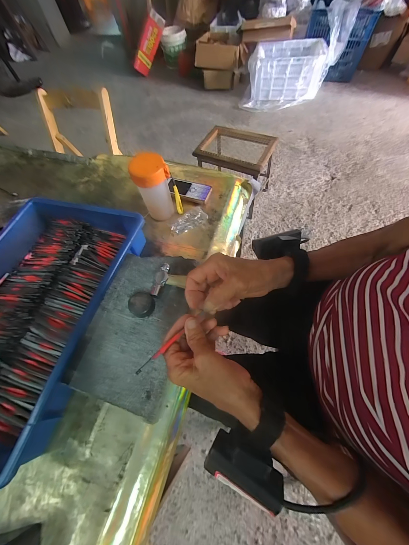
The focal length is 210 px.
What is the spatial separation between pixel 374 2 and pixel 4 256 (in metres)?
2.613

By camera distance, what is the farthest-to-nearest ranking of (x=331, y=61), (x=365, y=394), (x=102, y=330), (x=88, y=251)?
1. (x=331, y=61)
2. (x=88, y=251)
3. (x=102, y=330)
4. (x=365, y=394)

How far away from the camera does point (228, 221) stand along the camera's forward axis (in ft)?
1.632

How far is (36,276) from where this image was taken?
429 millimetres

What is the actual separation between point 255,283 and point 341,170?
57.22 inches

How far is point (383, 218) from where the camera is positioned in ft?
3.568

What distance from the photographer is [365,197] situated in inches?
45.85

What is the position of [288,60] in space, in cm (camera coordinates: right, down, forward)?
(60.0, -152.2, 150.2)

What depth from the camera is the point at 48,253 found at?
46.5 centimetres

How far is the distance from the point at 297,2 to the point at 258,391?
8.835 ft

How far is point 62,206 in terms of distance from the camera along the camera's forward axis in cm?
44.9

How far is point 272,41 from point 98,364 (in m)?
2.403

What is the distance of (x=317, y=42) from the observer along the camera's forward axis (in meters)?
1.658

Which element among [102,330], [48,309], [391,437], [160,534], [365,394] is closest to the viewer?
[391,437]

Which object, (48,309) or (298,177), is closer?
(48,309)

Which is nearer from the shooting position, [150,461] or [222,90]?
[150,461]

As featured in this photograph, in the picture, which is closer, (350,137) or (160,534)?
(160,534)

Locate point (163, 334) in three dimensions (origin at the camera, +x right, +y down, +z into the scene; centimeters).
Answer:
(-6.3, 9.5, 32.1)

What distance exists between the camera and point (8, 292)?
1.348 feet

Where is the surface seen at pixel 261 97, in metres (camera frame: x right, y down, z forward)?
(0.459, -1.417, 1.696)

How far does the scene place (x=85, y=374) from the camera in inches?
11.84

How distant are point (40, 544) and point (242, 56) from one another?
259.9 cm

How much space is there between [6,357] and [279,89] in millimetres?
2257
